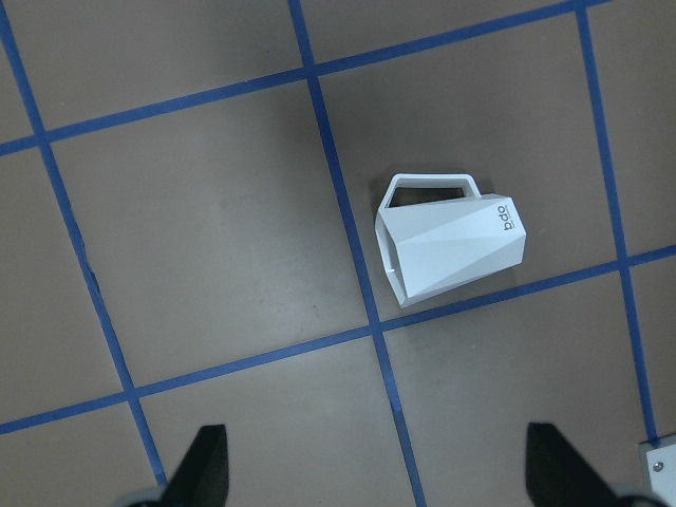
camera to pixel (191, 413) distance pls approximately 46 centimeters
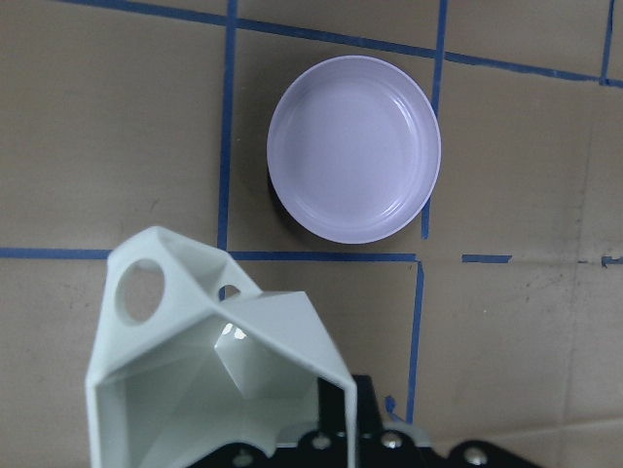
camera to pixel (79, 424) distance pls approximately 46 centimeters
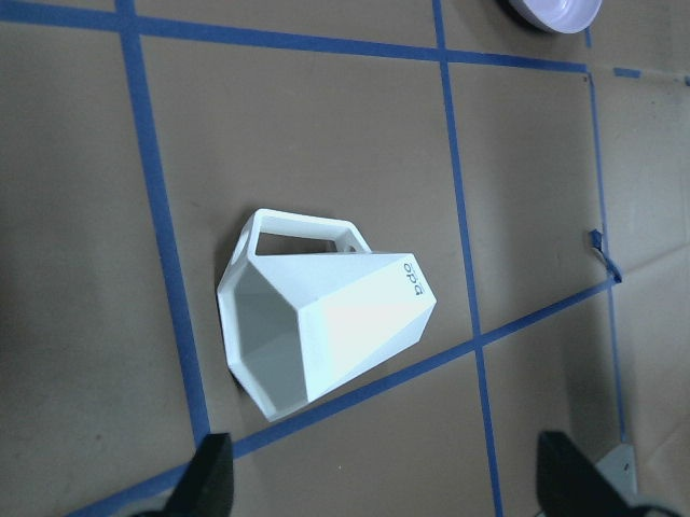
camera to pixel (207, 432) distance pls approximately 28 centimeters
